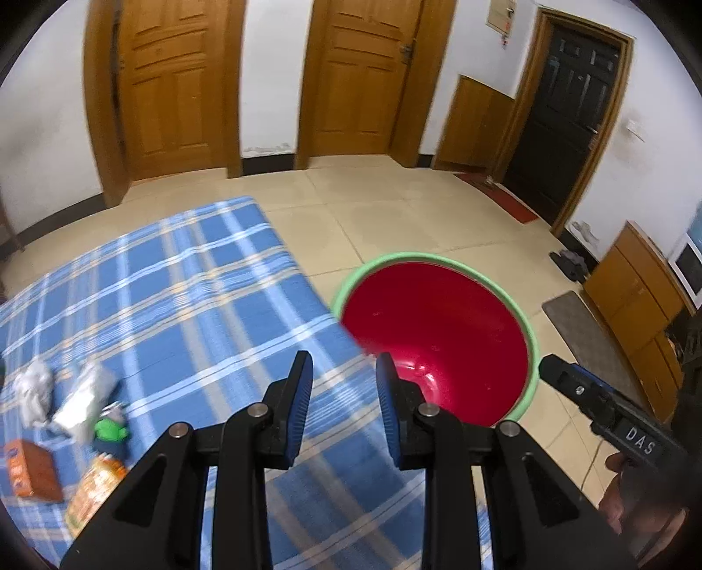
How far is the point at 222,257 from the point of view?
0.27 metres

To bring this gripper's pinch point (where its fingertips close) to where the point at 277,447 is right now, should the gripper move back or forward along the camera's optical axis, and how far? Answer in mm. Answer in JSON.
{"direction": "back", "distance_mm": 66}

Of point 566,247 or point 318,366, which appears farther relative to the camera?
point 566,247

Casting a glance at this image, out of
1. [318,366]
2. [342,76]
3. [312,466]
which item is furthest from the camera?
[342,76]

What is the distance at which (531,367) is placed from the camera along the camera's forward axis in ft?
0.77

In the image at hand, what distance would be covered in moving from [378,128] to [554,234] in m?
1.70

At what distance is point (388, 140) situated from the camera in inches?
78.64

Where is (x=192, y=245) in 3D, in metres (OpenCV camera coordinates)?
(-0.179, -0.052, 0.272)

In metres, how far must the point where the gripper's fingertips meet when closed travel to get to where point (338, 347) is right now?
0.09

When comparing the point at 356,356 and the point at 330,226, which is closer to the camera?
the point at 356,356

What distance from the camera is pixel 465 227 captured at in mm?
1476

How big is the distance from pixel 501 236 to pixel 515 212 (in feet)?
1.88

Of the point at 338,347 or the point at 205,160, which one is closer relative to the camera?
the point at 338,347

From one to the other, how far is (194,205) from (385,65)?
1.65m

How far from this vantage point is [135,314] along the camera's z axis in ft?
0.66

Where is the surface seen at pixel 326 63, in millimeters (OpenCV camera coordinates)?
(-143, -1493, 1308)

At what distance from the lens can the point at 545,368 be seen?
0.13 m

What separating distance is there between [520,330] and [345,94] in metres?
1.94

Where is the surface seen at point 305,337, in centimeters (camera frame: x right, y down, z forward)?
(-3.5, 3.9, 21.6)

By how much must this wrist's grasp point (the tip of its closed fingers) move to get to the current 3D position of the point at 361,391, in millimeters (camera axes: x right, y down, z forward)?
(11, 41, 61)

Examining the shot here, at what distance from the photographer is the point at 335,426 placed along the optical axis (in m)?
0.17

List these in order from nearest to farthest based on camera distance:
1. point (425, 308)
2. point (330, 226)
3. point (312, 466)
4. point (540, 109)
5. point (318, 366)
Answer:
point (312, 466)
point (318, 366)
point (425, 308)
point (330, 226)
point (540, 109)

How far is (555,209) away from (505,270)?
49.38 inches

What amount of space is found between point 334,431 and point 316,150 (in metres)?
2.02

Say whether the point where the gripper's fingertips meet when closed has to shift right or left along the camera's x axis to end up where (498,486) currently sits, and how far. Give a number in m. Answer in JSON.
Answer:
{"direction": "right", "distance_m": 0.041}

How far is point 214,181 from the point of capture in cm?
145.4

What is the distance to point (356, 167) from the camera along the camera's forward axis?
180.8cm
